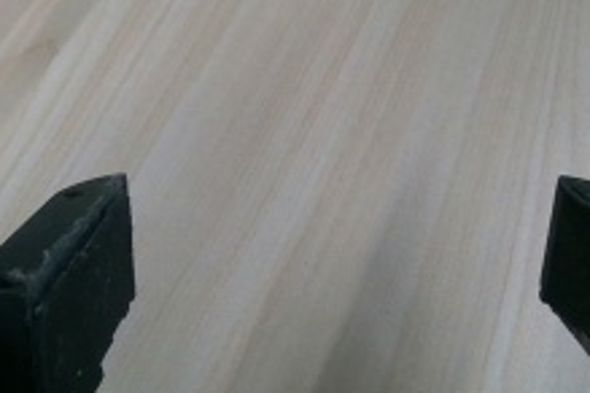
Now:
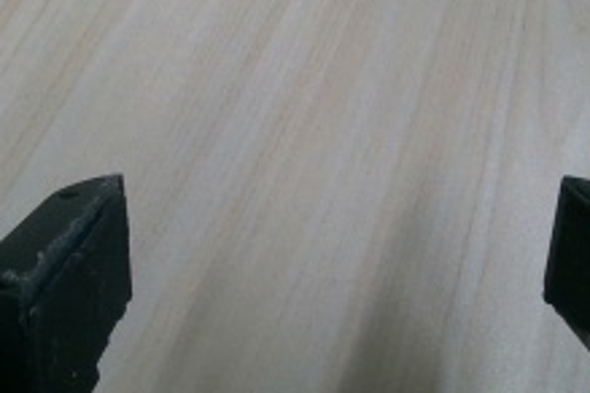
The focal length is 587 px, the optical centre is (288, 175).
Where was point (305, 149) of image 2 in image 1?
[360, 194]
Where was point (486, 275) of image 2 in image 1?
[524, 309]
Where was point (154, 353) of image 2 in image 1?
[230, 373]
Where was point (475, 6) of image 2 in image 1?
[511, 65]
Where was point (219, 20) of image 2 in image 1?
[282, 78]
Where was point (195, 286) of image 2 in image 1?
[264, 314]
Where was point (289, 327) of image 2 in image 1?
[348, 352]
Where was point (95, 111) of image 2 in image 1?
[176, 159]
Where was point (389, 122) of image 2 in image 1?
[434, 170]
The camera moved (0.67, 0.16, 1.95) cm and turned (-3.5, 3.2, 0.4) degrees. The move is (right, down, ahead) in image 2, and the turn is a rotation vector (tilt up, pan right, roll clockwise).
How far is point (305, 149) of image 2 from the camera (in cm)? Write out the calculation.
Match in image 1: (360, 194)
Lens distortion: small
With the camera's turn undone = (360, 194) rotated by (3.5, -3.2, -0.4) degrees = (327, 158)
Parallax in x = 327 − 305 = 22 px
Pixels from centre = 327 − 288 = 39 px
Depth = (focal length × move right − pixels from centre × move ahead) / parallax = (587 × 0.67 − 39 × 1.95) / 22 = (393.29 − 76.05) / 22 = 317.24 / 22 = 14.4 cm
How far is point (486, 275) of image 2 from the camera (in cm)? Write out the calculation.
Match in image 1: (524, 309)
Lens distortion: small
With the camera's turn undone = (524, 309) rotated by (3.5, -3.2, -0.4) degrees = (485, 268)
Parallax in y = 268 − 275 = -7 px, too small to triangulate
Depth by eye ≈ 13.6 cm
